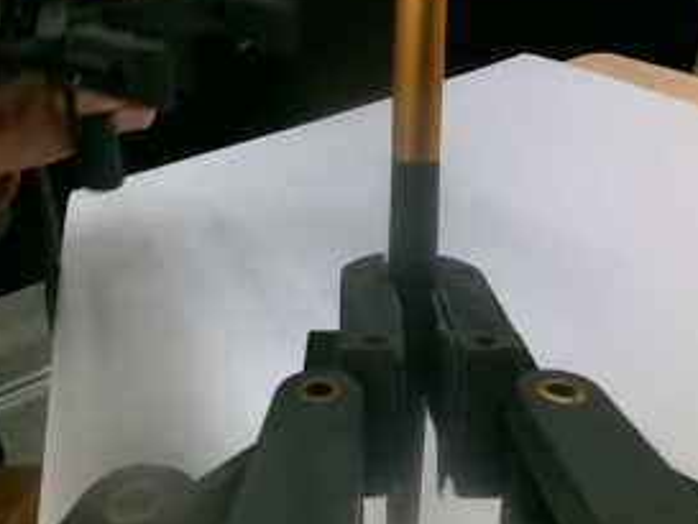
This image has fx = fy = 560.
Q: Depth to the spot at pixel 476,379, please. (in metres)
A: About 0.075 m.
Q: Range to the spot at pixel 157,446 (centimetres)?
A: The spot at pixel 157,446 sits about 25.8 cm away.
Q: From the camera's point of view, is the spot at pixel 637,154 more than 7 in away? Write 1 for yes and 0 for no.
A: 1
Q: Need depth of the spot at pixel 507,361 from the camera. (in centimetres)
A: Depth: 7.3 cm.
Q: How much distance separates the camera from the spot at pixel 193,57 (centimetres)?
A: It's about 29.6 cm away.
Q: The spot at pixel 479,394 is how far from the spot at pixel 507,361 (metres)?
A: Estimated: 0.006 m.
